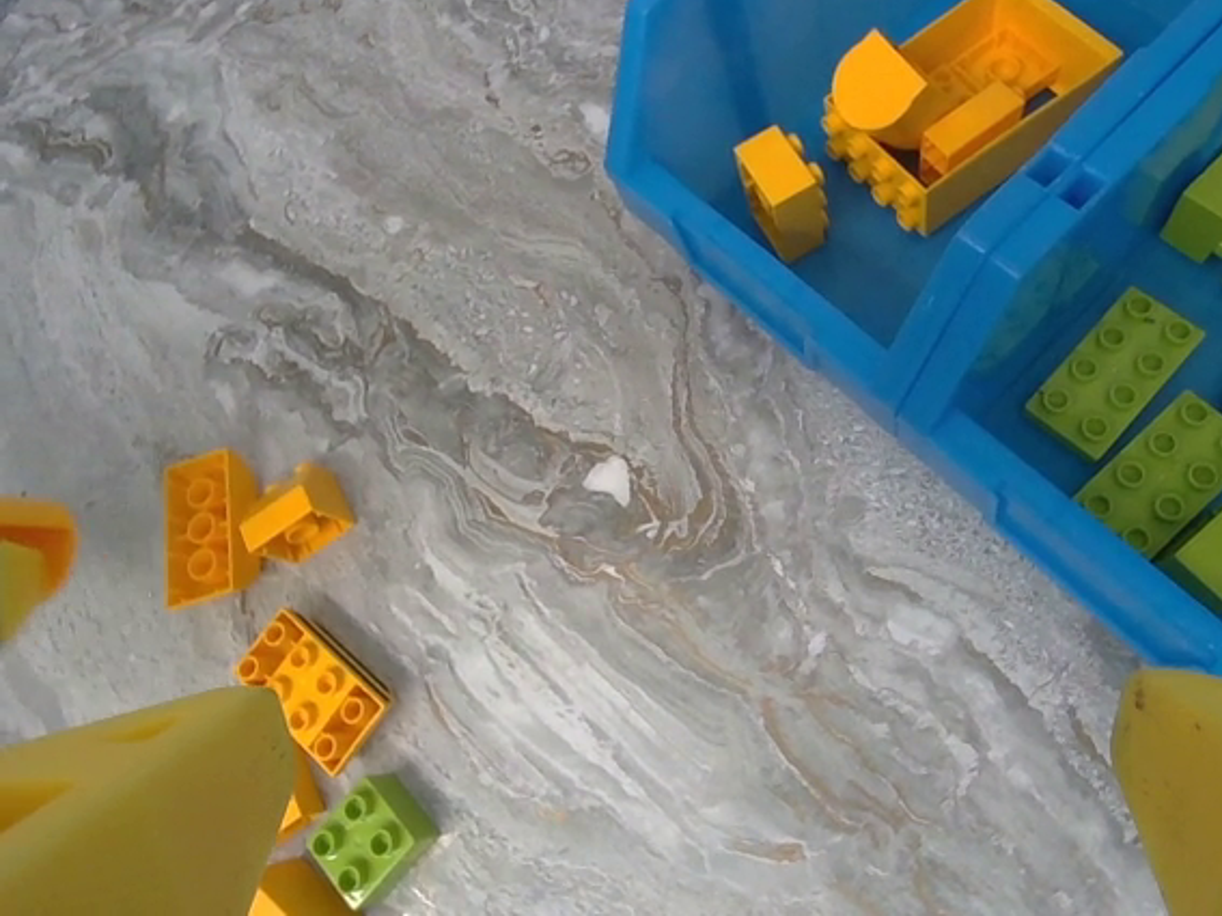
Does the green brick at (1136,345) have a width larger than 1.6 centimeters? (yes/no)
yes
Hey, how wide's the orange lego at (304,511), in cm?
About 4.1 centimeters.
The blue bin at (1195,119) or the orange lego at (304,511), farther from camera?
the orange lego
What's the end-to-end length of the green brick at (1136,345), in cm?
close to 6.4 centimeters
Estimate the camera's range to the green brick at (1136,345). Give it in cm.
Around 30.7 centimeters.
